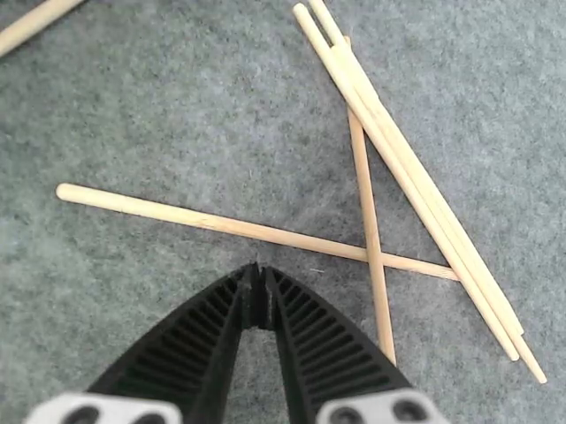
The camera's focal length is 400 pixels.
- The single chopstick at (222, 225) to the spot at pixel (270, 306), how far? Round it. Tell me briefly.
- Straight line: 4 cm.
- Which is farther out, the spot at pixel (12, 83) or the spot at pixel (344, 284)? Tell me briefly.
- The spot at pixel (344, 284) is further.
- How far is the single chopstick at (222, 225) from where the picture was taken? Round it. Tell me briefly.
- Somewhere near 15 cm.
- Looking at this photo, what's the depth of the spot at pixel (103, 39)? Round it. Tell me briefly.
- 15 cm.
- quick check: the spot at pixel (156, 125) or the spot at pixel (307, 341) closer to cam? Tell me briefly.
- Going with the spot at pixel (307, 341).
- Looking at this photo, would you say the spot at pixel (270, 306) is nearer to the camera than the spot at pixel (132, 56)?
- Yes
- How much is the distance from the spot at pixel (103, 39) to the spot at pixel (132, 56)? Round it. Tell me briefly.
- About 1 cm, straight-line.
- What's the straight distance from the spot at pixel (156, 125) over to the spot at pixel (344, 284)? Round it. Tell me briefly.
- roughly 10 cm
